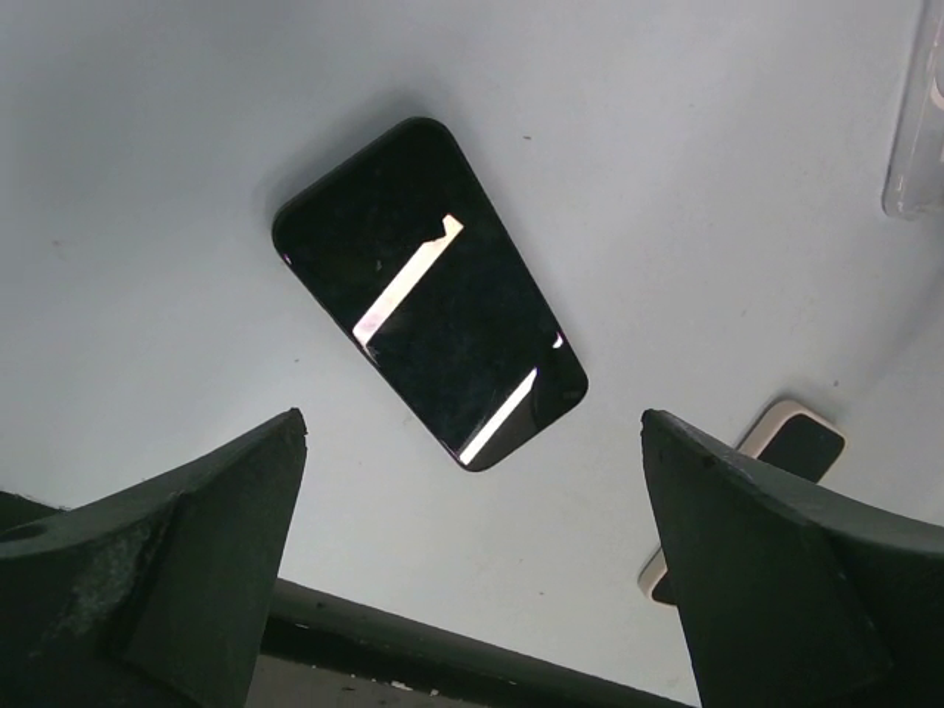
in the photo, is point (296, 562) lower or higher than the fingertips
Lower

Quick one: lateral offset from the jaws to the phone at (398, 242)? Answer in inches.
Left: 1 inch

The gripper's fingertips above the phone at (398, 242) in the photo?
No

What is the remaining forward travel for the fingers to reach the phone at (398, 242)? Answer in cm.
8 centimetres

